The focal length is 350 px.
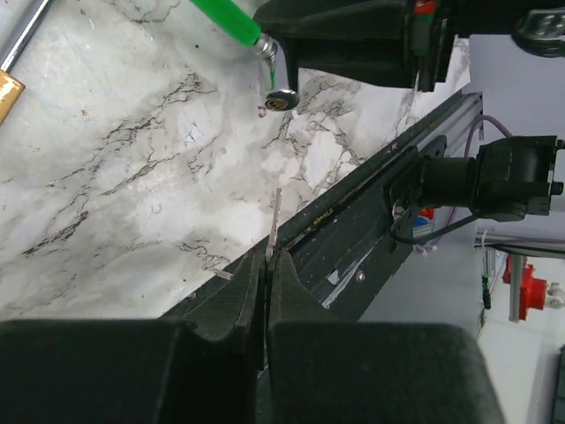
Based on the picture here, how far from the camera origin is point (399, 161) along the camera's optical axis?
0.42m

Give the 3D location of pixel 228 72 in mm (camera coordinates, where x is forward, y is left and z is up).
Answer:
(216, 36, 90)

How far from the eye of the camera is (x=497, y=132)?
2.140 ft

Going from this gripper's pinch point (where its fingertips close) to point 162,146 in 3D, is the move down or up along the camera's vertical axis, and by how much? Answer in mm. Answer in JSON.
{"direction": "up", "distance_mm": 57}

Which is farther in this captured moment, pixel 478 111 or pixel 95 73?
pixel 478 111

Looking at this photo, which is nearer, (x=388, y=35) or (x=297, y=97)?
(x=388, y=35)

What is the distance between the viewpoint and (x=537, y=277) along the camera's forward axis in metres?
1.27

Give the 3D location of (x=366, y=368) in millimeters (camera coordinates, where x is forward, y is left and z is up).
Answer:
(32, -8, -14)

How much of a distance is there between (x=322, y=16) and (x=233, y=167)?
0.336 feet

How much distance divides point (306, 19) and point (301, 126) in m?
0.10

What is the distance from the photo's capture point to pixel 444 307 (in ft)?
1.99

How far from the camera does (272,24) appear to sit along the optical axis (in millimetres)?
180

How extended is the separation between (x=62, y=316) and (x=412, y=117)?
0.42m

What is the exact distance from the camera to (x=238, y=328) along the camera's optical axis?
71 millimetres

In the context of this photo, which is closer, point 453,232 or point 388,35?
point 388,35

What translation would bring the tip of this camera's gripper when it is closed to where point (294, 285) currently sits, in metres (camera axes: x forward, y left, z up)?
(-0.047, -0.009, -0.002)

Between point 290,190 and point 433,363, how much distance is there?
242 mm

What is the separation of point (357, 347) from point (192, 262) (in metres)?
0.19

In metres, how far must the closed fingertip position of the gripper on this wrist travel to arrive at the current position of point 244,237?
0.09

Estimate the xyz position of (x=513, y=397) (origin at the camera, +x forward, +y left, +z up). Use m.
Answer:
(2.178, -1.451, -1.156)

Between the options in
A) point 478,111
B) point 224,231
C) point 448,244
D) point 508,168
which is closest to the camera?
point 224,231

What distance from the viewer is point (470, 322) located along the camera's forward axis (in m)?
0.76

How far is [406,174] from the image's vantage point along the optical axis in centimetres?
41.7

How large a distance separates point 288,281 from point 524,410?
273.2 centimetres

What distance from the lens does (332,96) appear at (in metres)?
0.30

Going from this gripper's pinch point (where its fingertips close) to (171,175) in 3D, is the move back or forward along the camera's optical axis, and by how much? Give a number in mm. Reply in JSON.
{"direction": "forward", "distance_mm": 44}

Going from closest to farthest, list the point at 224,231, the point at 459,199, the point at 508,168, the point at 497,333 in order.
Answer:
the point at 224,231
the point at 508,168
the point at 459,199
the point at 497,333
